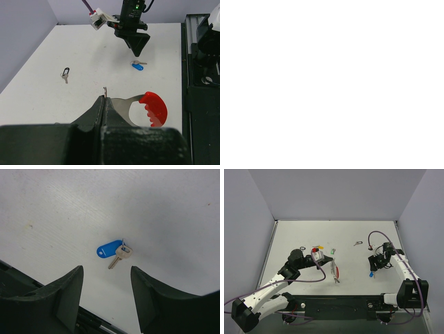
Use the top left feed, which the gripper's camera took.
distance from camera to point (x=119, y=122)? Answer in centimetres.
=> 7.9
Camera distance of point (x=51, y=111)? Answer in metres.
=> 0.472
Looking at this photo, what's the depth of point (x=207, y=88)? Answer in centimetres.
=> 41.0
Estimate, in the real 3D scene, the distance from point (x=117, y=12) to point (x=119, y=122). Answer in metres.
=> 0.751
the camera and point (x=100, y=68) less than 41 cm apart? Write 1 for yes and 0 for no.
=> 0
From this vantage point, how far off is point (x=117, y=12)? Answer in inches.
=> 28.0
